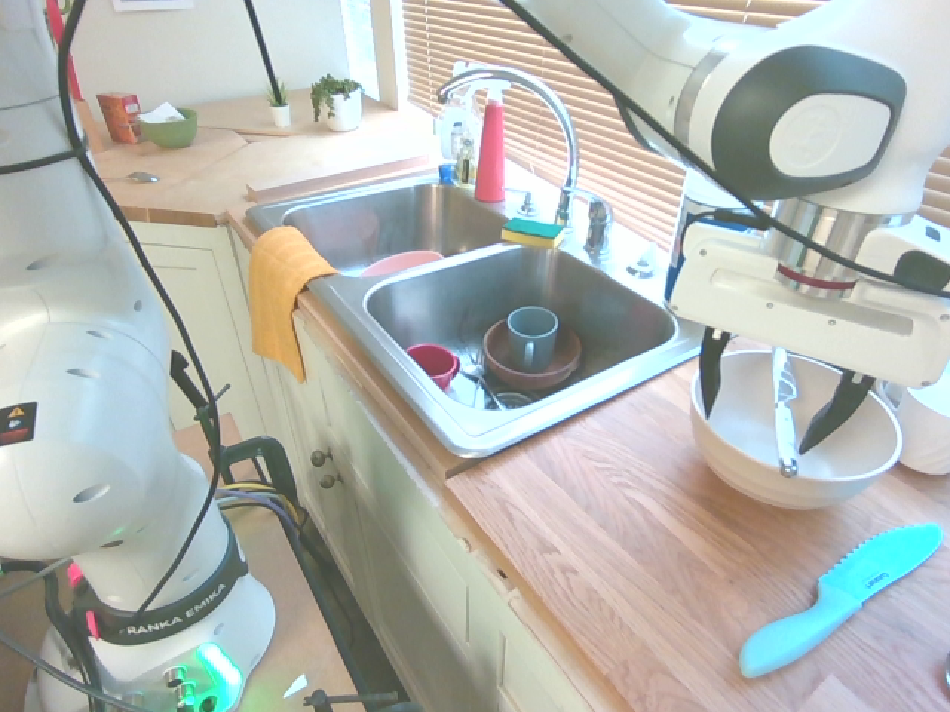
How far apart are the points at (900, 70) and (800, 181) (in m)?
0.08
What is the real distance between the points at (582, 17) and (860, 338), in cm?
30.2
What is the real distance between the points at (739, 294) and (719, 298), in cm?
1.7
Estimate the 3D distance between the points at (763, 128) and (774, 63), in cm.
3.3
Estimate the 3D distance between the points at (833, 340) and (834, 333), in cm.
0.6
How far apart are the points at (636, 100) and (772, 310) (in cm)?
19.2
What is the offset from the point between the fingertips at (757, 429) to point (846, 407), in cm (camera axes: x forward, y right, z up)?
-6.5, 3.9, 2.6
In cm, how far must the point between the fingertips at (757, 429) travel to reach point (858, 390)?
9.5
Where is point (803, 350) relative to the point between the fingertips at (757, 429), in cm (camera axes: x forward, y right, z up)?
-7.1, 0.2, 7.0
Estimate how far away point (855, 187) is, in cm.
36.9
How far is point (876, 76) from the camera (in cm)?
31.7
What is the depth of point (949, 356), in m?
0.40
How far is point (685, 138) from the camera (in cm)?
36.5
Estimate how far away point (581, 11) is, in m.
0.38
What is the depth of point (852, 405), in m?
0.46
